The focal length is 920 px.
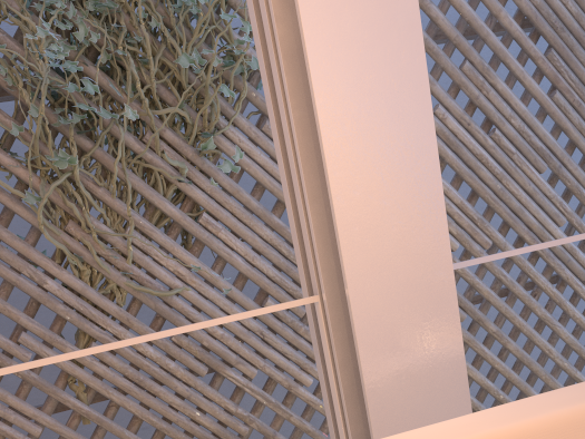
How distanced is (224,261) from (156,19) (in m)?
0.60

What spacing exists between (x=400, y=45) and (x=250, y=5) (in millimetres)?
212

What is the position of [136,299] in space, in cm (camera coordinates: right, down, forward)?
(-44, 21, 277)

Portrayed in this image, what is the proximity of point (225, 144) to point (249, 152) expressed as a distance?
0.24 ft

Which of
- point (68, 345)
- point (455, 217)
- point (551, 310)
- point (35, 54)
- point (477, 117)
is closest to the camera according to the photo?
point (68, 345)

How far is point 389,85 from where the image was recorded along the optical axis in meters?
1.26

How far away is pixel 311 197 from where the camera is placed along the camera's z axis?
129cm

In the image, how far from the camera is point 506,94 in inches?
131

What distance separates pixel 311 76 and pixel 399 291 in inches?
10.1

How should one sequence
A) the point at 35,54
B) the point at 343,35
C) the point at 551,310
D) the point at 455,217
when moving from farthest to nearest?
the point at 551,310, the point at 455,217, the point at 35,54, the point at 343,35

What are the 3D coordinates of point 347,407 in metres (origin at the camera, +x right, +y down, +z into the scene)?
(0.07, 0.24, 1.28)

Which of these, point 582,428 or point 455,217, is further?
point 455,217

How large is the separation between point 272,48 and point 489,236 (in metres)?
2.07

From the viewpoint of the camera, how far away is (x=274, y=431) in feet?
9.32

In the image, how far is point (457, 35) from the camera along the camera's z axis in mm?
3261

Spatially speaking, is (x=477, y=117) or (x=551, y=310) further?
(x=477, y=117)

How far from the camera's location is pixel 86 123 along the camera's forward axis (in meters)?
2.74

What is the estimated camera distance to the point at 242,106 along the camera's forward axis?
118 inches

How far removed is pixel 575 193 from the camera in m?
3.44

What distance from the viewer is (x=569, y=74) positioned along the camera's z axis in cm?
344

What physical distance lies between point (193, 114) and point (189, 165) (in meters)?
0.13

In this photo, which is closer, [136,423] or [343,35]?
[343,35]

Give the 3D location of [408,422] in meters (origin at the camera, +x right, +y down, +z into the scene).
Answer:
(0.15, 0.25, 1.23)
